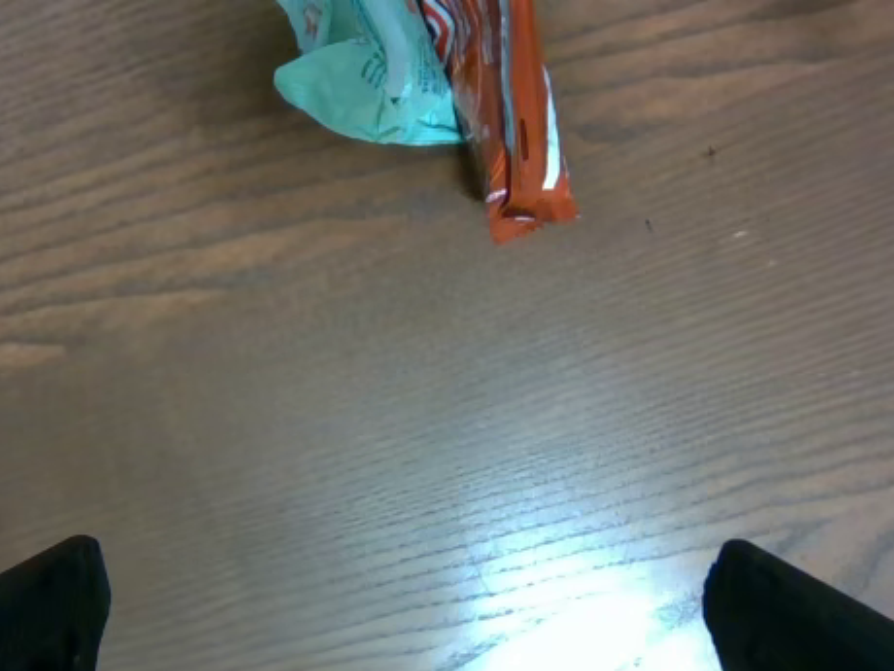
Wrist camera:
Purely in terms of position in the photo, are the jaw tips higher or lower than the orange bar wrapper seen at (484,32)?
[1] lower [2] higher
[1]
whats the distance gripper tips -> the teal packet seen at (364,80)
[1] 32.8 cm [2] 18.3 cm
[2]
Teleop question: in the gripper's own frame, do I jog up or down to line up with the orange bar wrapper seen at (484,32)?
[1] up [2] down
[1]
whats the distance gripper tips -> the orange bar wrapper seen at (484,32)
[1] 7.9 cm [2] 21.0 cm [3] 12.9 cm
[2]
